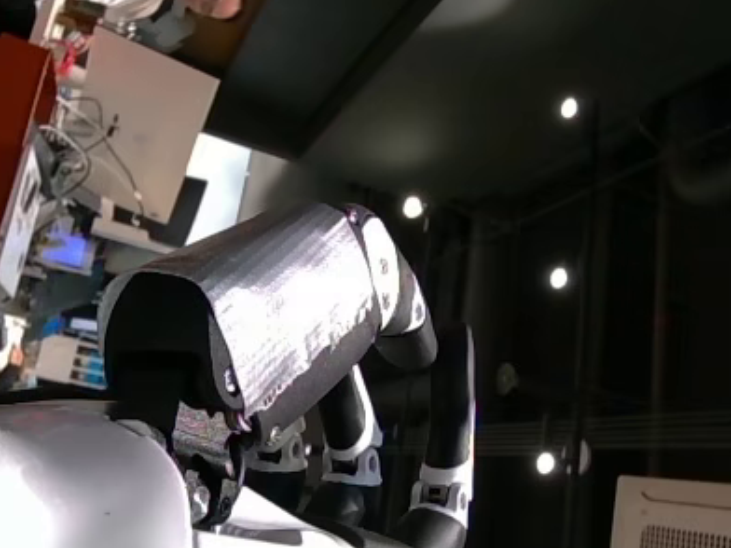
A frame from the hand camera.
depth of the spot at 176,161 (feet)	6.3
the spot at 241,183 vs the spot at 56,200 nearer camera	spot at 56,200
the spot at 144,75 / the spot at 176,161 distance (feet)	0.7
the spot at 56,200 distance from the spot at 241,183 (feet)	11.2
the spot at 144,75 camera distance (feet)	6.0
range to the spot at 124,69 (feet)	6.0
